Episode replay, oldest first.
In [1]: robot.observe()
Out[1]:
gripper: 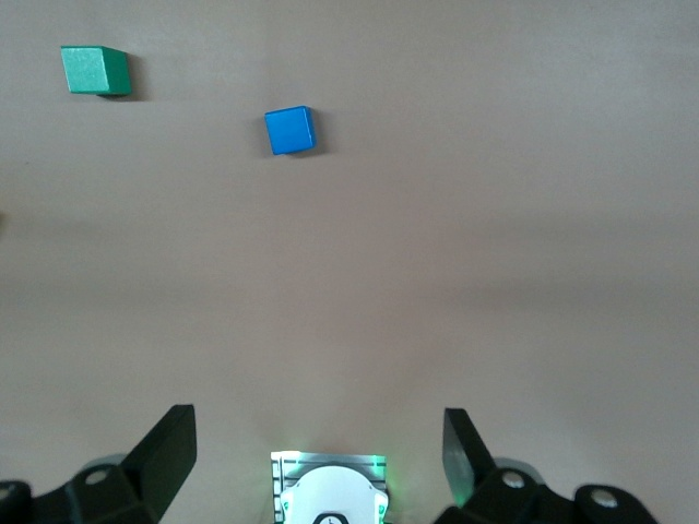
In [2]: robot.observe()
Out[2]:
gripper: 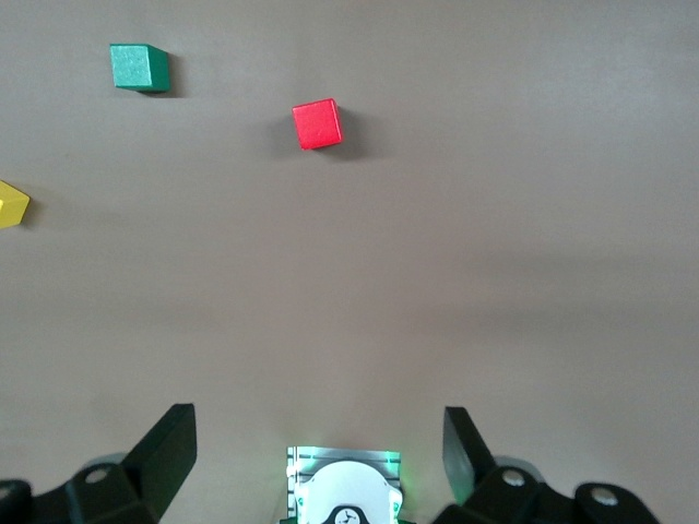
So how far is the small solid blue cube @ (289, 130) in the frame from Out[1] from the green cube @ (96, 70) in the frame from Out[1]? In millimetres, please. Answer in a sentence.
The distance is about 230 millimeters.

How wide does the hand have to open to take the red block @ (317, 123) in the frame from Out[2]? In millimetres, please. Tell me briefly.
Best guess: 55 millimeters.

